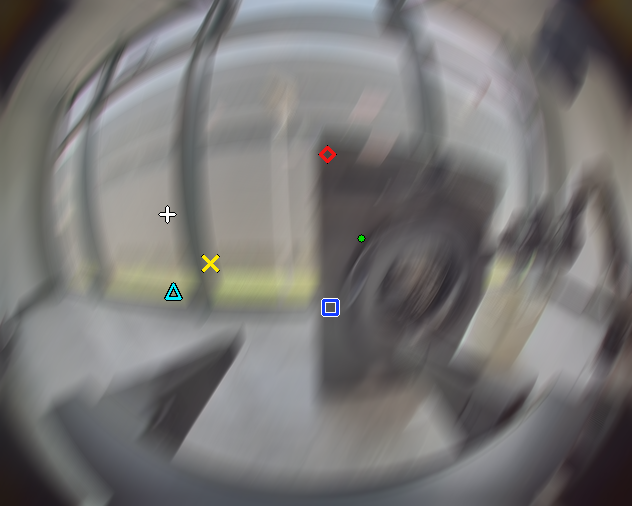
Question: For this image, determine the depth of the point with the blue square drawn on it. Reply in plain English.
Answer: The scene depth at the point with the blue square drawn on it is 16.4 in.

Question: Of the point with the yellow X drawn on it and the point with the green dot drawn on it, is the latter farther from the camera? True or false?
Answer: False.

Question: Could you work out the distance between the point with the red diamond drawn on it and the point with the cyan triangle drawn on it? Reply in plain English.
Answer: The vector from the point with the red diamond drawn on it to the point with the cyan triangle drawn on it has a length of 58.1 in.

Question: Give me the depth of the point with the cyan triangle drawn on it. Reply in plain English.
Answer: The camera sees the point with the cyan triangle drawn on it at a depth of 43.1 in.

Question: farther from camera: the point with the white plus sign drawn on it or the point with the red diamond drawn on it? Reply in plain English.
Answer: As for the point with the white plus sign drawn on it and the point with the red diamond drawn on it, the farther away is the point with the white plus sign drawn on it.

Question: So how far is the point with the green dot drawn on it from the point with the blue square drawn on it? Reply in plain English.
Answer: The distance from the point with the green dot drawn on it to the point with the blue square drawn on it is 7.3 in.

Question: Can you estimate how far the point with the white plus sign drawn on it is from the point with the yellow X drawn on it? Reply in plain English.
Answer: The distance of the point with the yellow X drawn on it from the point with the white plus sign drawn on it is about 18.0 in.

